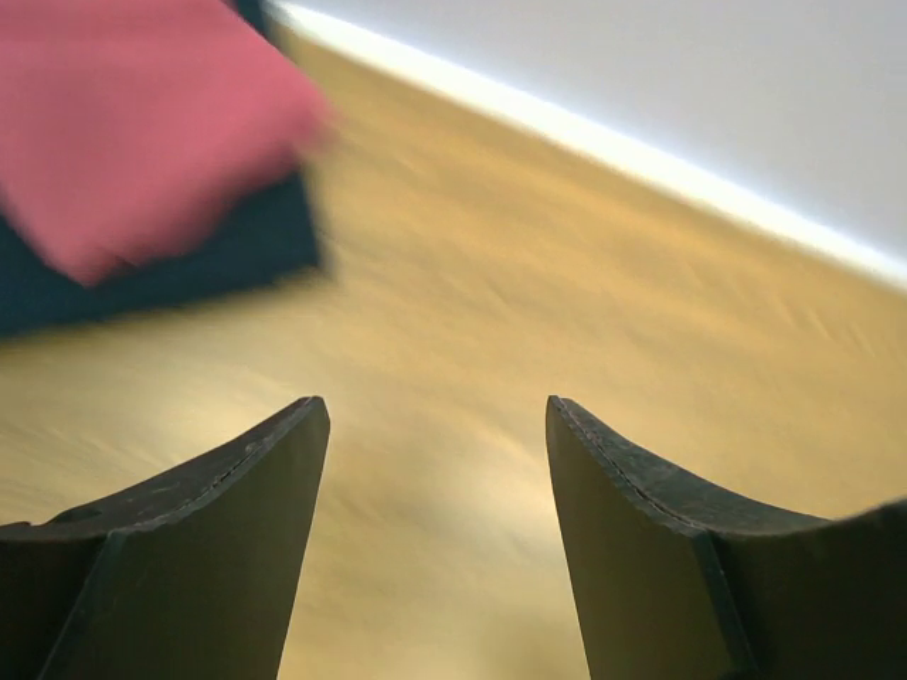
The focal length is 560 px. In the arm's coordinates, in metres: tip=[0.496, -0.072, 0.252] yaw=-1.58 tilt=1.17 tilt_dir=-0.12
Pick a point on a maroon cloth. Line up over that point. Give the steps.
Maroon cloth: pixel (149, 112)
Going straight down, the gripper lands at: (362, 461)
Error right in the image ≈ -0.134 m
Error up in the image ≈ 0.188 m
Image right, in the arm's axes = (cos(yaw), sin(yaw)) = (cos(-1.58), sin(-1.58)) = (-0.009, -1.000)
Image up, in the arm's axes = (-sin(yaw), cos(yaw)) = (1.000, -0.009)
Move = error right × image right + error up × image up = -0.134 × (-0.009, -1.000) + 0.188 × (1.000, -0.009) = (0.189, 0.132) m
New position = tip + move = (0.496, -0.072) + (0.189, 0.132) = (0.685, 0.060) m
Distance to move = √(0.189² + 0.132²) = 0.231 m
Lined up before the move (within 0.02 m)? 0.231 ≥ 0.02, so no
